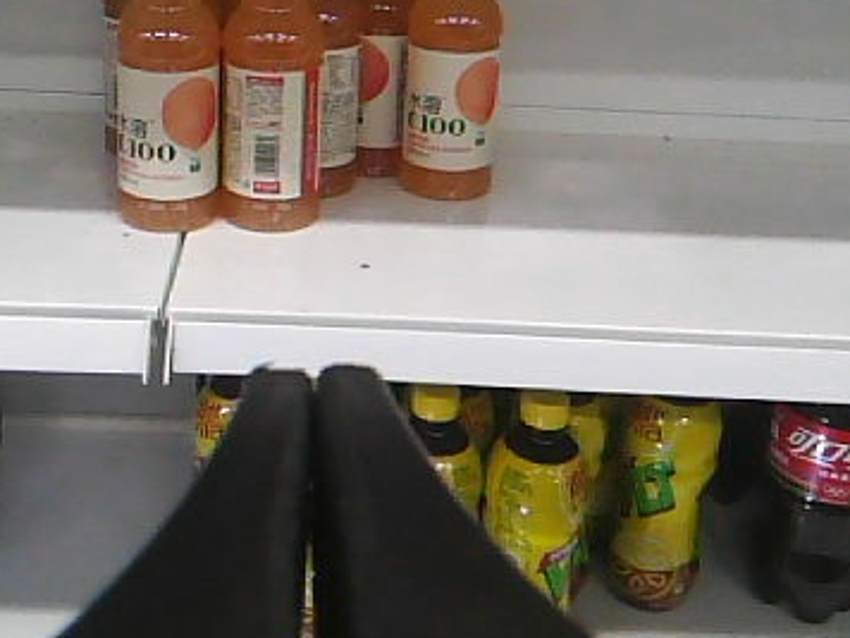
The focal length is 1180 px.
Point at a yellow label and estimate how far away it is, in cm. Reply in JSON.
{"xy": [672, 436], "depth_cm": 81.5}
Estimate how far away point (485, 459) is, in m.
0.778
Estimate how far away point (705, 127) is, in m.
0.954
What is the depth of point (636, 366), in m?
0.636
